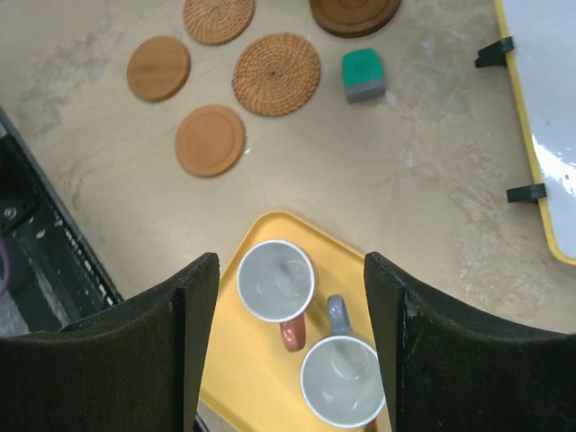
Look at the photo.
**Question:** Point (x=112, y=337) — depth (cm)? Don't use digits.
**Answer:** six centimetres

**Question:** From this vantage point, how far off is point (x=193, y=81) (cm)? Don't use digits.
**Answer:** forty-five centimetres

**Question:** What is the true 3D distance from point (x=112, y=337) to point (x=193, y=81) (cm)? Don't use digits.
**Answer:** forty-five centimetres

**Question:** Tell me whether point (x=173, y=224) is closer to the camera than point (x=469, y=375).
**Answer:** no

